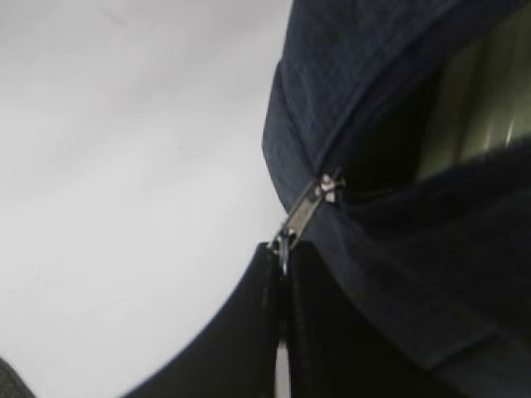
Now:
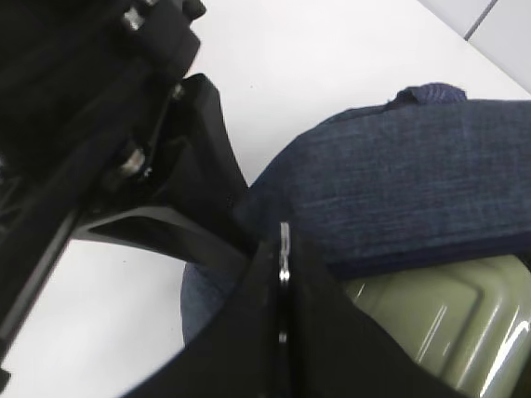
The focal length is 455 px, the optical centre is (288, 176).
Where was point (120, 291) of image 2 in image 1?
[201, 178]
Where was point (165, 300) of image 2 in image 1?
[256, 179]
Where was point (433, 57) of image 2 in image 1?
out of view
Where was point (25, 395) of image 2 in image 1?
[119, 306]
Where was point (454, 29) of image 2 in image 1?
out of view
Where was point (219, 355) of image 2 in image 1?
on the gripper
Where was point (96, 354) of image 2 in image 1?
[189, 249]
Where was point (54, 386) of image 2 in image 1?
[149, 290]
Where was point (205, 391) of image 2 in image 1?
on the gripper
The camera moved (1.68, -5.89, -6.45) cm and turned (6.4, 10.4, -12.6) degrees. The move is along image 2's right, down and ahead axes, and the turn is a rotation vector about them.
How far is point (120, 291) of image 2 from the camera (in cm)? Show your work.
Match in image 1: (201, 178)
Lens distortion: small
With the camera's turn undone = (201, 178) rotated by (-6.4, -10.4, 12.6) degrees = (107, 201)
Shift in y = 201 − 291 = -90 px
Pixels from centre = 201 − 176 = 25 px
Depth = (focal length × move down − pixels from centre × move ahead) ÷ shift = (455 × (-5.89) − 25 × (-6.45)) ÷ (-90) = (-2679.95 − (-161.25)) ÷ (-90) = -2518.7 ÷ (-90) = 28.0 cm
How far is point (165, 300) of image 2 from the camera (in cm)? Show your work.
Match in image 1: (256, 179)
Lens distortion: small
With the camera's turn undone = (256, 179) rotated by (-6.4, -10.4, 12.6) degrees = (166, 214)
Shift in y = 214 − 300 = -86 px
Pixels from centre = 214 − 176 = 38 px
Depth = (focal length × move down − pixels from centre × move ahead) ÷ shift = (455 × (-5.89) − 38 × (-6.45)) ÷ (-86) = (-2679.95 − (-245.1)) ÷ (-86) = -2434.85 ÷ (-86) = 28.3 cm
